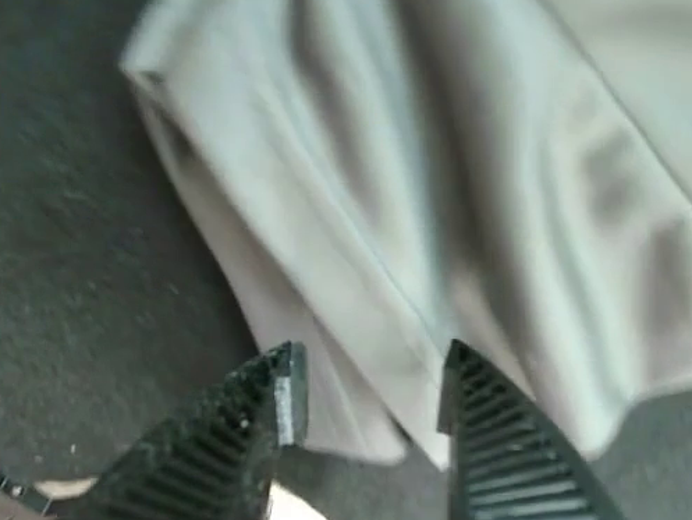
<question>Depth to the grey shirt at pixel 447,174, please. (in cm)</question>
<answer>12.7 centimetres.</answer>
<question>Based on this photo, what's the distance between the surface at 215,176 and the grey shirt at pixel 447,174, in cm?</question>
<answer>4.6 centimetres.</answer>
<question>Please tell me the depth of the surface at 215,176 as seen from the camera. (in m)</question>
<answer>0.123 metres.</answer>
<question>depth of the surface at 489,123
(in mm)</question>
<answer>119 millimetres.</answer>
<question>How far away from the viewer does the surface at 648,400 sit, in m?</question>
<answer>0.158 metres.</answer>
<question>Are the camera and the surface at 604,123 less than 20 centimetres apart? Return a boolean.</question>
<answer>True</answer>
